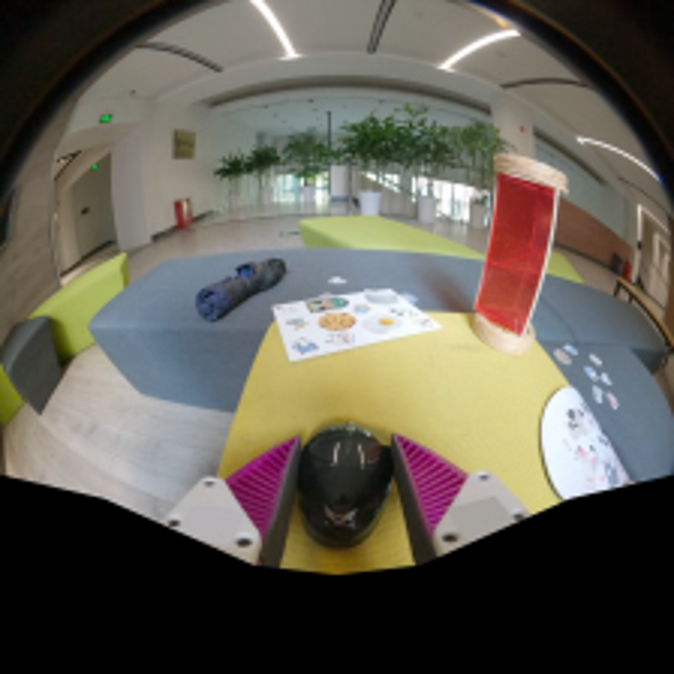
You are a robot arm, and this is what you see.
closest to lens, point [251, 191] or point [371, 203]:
point [371, 203]
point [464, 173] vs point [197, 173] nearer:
point [464, 173]
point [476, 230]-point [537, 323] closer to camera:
point [537, 323]
